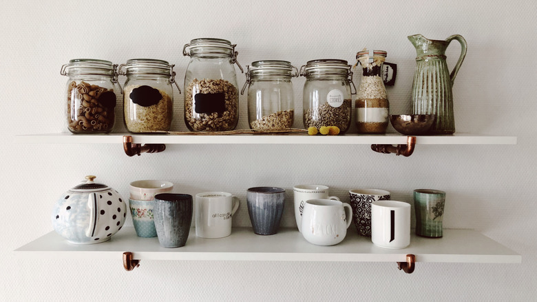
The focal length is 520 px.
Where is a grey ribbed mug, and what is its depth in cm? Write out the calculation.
Location: (173, 218)
Edges: (172, 247), (173, 194)
Apparent size = √((173 − 172)² + (247 − 194)²) = 53 px
Physical size ≈ 10.4 cm
Depth = focal length × physical size ÷ apparent size = 520 × 10.4 ÷ 53 = 102.0 cm
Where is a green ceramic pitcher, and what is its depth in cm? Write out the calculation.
Location: (435, 81)
Edges: (434, 40), (437, 134)
Apparent size = √((437 − 434)² + (134 − 40)²) = 94 px
Physical size ≈ 19.4 cm
Depth = focal length × physical size ÷ apparent size = 520 × 19.4 ÷ 94 = 107.3 cm
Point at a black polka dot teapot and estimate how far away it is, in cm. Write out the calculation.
Location: (89, 213)
Edges: (52, 223), (124, 203)
Apparent size = √((124 − 52)² + (223 − 203)²) = 75 px
Physical size ≈ 14.9 cm
Depth = focal length × physical size ÷ apparent size = 520 × 14.9 ÷ 75 = 103.3 cm
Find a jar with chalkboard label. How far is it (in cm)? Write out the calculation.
Location: (211, 85)
Edges: (210, 38), (212, 130)
Apparent size = √((212 − 210)² + (130 − 38)²) = 92 px
Physical size ≈ 18.7 cm
Depth = focal length × physical size ÷ apparent size = 520 × 18.7 ÷ 92 = 105.7 cm
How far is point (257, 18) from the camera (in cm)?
115.6
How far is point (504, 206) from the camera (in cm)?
116.8
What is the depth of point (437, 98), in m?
1.063
